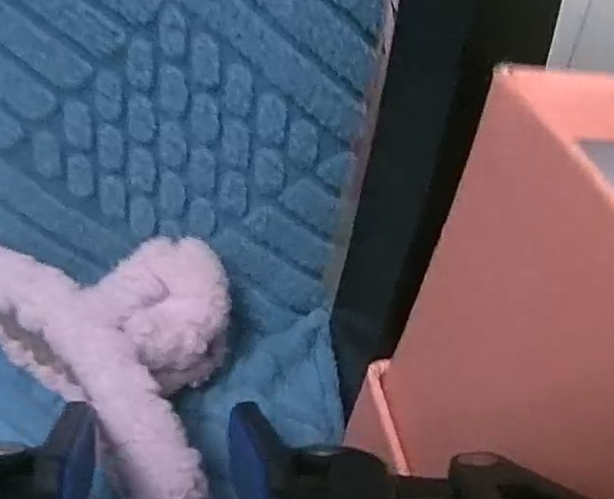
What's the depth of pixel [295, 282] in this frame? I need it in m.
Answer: 0.207 meters
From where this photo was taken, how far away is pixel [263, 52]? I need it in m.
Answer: 0.169 meters
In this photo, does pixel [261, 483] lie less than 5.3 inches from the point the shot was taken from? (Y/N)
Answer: Y
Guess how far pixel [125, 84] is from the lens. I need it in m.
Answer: 0.175 meters
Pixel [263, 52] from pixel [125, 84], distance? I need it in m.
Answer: 0.037 meters
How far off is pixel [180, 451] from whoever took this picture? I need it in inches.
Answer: 5.9 inches
